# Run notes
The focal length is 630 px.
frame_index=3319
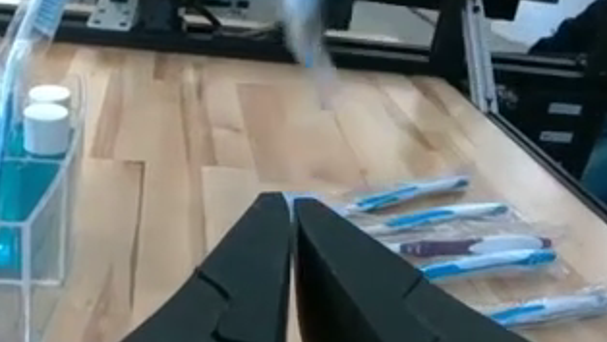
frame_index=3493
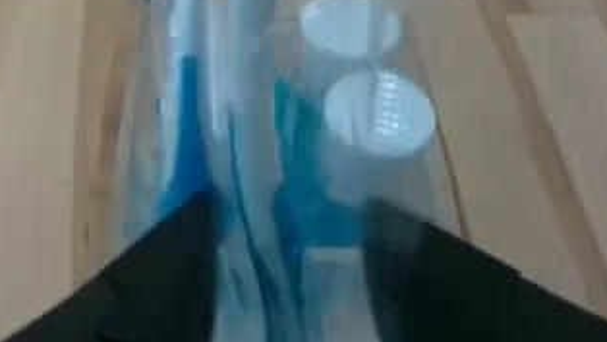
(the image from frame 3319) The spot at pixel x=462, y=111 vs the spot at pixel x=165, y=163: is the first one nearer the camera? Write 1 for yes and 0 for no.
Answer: 0
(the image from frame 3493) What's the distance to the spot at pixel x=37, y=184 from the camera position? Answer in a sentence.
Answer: The distance from the camera to the spot at pixel x=37, y=184 comes out to 0.219 m.
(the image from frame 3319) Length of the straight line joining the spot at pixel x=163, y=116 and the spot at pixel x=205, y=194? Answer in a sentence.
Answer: The spot at pixel x=163, y=116 and the spot at pixel x=205, y=194 sit about 0.134 m from each other.
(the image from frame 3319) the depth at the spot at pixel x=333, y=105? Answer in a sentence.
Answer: The spot at pixel x=333, y=105 appears at a camera distance of 0.661 m.
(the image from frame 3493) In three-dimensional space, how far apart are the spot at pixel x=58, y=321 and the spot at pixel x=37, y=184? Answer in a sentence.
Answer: The real-world distance between the spot at pixel x=58, y=321 and the spot at pixel x=37, y=184 is approximately 0.170 m.
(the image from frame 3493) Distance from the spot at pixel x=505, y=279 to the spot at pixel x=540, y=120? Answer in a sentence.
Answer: The direct distance between the spot at pixel x=540, y=120 and the spot at pixel x=505, y=279 works out to 0.202 m.
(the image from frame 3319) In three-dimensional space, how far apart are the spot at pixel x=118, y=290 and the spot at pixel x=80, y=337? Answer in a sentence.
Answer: The direct distance between the spot at pixel x=118, y=290 and the spot at pixel x=80, y=337 works out to 0.038 m.
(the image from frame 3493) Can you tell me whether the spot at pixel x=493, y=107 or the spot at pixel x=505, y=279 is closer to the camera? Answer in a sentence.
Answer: Comparing the spot at pixel x=493, y=107 and the spot at pixel x=505, y=279, the smaller distance from the camera belongs to the spot at pixel x=505, y=279.
